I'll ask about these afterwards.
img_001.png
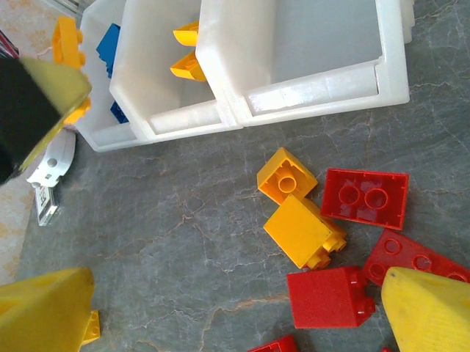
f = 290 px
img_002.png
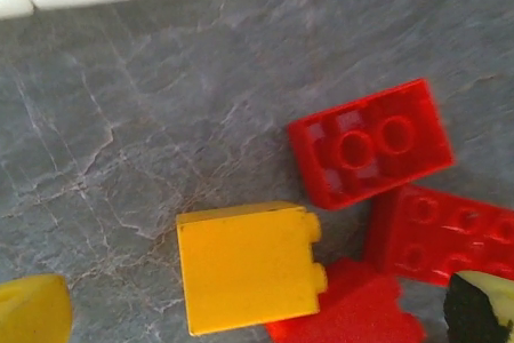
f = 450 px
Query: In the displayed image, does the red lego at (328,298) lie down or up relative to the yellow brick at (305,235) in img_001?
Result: down
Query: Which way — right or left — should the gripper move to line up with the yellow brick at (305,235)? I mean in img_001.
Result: right
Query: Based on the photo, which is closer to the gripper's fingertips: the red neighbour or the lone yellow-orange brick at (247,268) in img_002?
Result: lone yellow-orange brick
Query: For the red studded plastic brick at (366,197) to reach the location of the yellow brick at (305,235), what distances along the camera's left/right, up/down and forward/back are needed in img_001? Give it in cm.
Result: left: 3.5 / down: 2.4 / forward: 0.9
